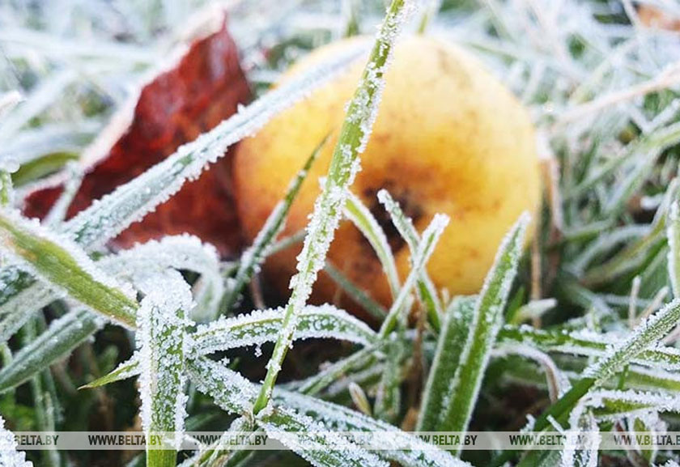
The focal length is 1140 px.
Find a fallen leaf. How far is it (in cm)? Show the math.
Location: (160, 137)
Opposite edges: (114, 246), (226, 18)
Size in pixels = √((226 - 114)² + (246 - 18)²) = 254 px
Physical size ≈ 5.6 cm
Depth = focal length · physical size / size in pixels = 1140 · 5.6 / 254 = 25.1 cm
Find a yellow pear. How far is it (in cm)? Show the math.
Location: (403, 158)
Opposite edges: (235, 192), (534, 146)
Size in pixels = √((534 - 235)² + (192 - 146)²) = 303 px
Physical size ≈ 6.3 cm
Depth = focal length · physical size / size in pixels = 1140 · 6.3 / 303 = 23.7 cm
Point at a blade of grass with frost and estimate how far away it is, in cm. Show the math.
Location: (483, 331)
Opposite edges: (449, 430), (524, 213)
Size in pixels = √((524 - 449)² + (430 - 213)²) = 230 px
Physical size ≈ 4.1 cm
Depth = focal length · physical size / size in pixels = 1140 · 4.1 / 230 = 20.3 cm
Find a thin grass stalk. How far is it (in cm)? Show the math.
Location: (267, 233)
Opposite edges: (223, 311), (327, 136)
Size in pixels = √((327 - 223)² + (311 - 136)²) = 204 px
Physical size ≈ 3.9 cm
Depth = focal length · physical size / size in pixels = 1140 · 3.9 / 204 = 21.8 cm
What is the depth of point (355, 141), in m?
0.176
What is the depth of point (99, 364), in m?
0.224
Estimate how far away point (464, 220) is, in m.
0.234
